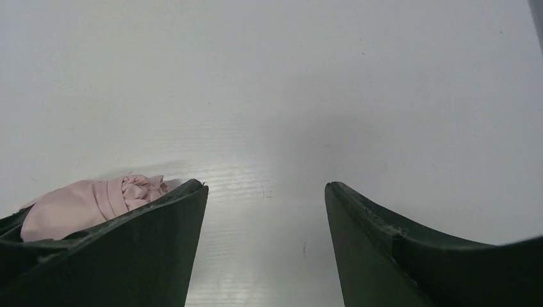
Looking at this frame, should the TCP go left to align with the pale pink fabric compact umbrella? Answer yes or no. yes
How far ahead along the tool axis is the pale pink fabric compact umbrella from the TCP? 0.034 m
